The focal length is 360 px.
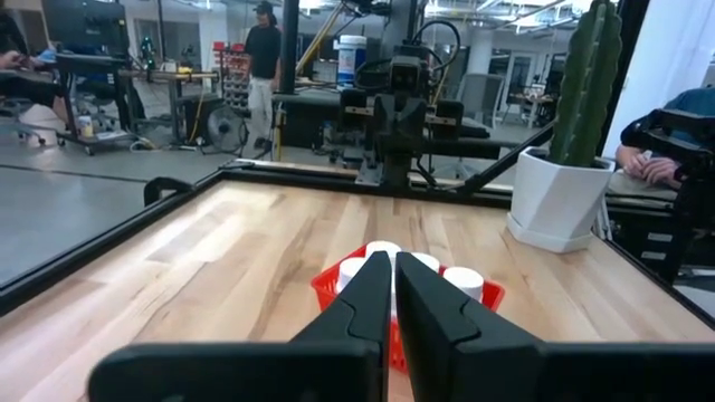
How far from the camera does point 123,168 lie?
2.845 m

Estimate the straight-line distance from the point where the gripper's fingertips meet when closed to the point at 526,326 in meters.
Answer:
0.279

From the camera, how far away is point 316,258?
408mm

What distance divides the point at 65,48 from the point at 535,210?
400.4 centimetres

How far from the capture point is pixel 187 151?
3328 mm

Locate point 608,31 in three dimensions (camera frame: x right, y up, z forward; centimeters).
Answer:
(30.9, 21.6, 44.7)

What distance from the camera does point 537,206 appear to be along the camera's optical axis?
0.506m

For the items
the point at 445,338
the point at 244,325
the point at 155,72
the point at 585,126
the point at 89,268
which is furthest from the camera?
the point at 155,72

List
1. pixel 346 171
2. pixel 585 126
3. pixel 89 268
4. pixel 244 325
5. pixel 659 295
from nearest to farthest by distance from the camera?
pixel 244 325, pixel 89 268, pixel 659 295, pixel 585 126, pixel 346 171

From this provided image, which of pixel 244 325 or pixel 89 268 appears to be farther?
pixel 89 268

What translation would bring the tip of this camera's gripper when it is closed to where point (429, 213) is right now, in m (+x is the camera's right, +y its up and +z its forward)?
(0.091, 0.005, 0.422)

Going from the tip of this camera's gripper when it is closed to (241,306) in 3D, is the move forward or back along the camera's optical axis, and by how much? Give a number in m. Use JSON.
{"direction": "forward", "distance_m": 0.219}

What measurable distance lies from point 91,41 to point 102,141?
87.4 cm

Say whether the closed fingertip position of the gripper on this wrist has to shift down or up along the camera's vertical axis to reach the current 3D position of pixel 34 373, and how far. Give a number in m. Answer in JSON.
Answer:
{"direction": "down", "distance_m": 0.100}

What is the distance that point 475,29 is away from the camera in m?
2.961

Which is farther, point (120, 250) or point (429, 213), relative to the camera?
point (429, 213)

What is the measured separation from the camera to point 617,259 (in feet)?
1.477

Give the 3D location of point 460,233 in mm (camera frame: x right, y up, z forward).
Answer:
(134, -40, 485)

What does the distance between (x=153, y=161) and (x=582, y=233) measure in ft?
10.749

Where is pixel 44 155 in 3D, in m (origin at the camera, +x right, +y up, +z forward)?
(-2.604, 0.400, 2.942)

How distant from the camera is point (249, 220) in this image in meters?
0.475

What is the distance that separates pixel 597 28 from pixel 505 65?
9.519ft

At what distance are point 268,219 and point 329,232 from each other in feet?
0.282

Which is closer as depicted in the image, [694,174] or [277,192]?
[277,192]

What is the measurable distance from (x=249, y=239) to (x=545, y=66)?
3260 millimetres

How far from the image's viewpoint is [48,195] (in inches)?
91.38

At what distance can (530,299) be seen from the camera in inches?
14.44
